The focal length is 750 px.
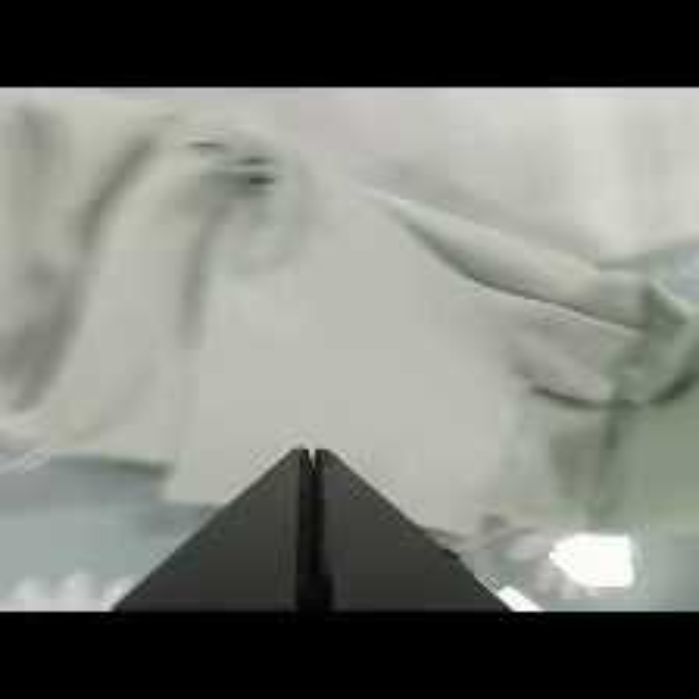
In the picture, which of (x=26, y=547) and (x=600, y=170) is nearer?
(x=26, y=547)

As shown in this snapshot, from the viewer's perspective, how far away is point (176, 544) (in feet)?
1.171

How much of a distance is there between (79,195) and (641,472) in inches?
13.74

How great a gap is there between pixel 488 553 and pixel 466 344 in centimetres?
12.3

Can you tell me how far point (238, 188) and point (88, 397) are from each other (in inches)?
4.66

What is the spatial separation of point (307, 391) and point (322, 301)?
0.152ft

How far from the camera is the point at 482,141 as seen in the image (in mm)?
406

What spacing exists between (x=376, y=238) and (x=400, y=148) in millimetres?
48

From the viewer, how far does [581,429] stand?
453mm

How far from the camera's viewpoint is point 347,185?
14.78 inches

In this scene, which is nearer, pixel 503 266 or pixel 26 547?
pixel 26 547

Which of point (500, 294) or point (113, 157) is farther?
point (500, 294)

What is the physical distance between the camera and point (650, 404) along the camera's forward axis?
0.456 m

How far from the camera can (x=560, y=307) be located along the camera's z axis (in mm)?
434

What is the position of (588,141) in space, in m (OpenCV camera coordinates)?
(0.153, -0.128, 0.436)

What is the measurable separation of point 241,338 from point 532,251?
0.586ft

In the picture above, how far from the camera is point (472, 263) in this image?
1.353ft

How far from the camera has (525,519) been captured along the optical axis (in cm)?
44.2

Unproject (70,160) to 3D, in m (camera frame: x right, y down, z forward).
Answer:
(-0.109, -0.086, 0.319)

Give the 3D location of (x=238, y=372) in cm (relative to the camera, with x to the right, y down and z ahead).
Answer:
(-4.2, 0.5, 36.2)

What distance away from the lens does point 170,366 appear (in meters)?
0.347
